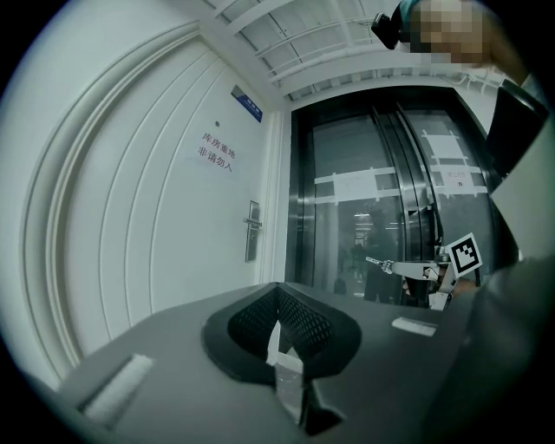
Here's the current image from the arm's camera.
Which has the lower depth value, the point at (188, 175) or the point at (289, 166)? The point at (188, 175)
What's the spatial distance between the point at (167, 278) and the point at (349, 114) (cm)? 177.9cm
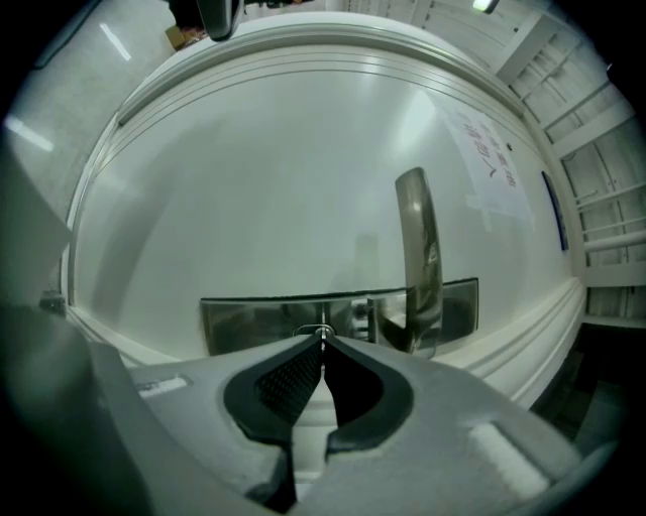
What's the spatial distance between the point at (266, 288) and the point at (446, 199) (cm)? 23.5cm
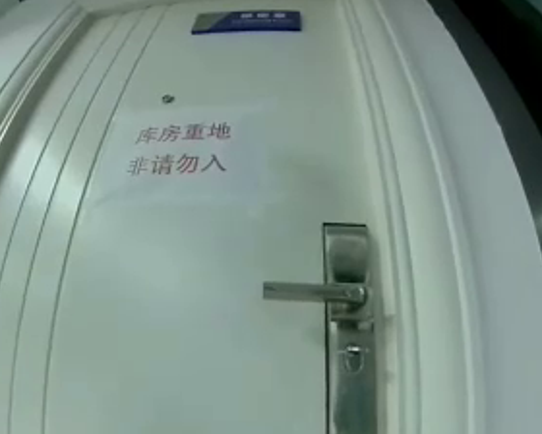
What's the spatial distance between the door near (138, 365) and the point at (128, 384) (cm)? 3.2cm
